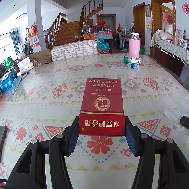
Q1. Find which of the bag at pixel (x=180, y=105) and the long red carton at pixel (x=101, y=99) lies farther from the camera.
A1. bag

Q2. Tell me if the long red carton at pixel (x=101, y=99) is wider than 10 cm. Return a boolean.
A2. false

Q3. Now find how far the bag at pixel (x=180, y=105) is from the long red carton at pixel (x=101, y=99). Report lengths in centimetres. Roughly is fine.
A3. 30

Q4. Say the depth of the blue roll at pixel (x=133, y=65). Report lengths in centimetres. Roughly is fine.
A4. 45

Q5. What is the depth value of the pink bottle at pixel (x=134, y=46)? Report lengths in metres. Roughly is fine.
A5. 0.48

